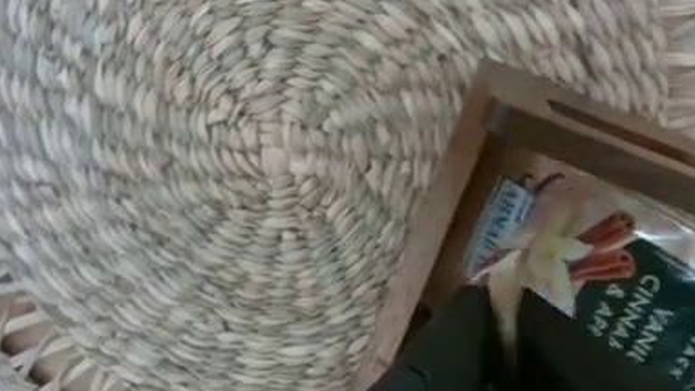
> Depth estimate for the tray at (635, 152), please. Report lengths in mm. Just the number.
116
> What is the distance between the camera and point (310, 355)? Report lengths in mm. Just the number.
228
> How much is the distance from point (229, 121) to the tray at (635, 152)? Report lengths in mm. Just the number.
132
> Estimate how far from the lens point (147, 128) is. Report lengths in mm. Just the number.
213
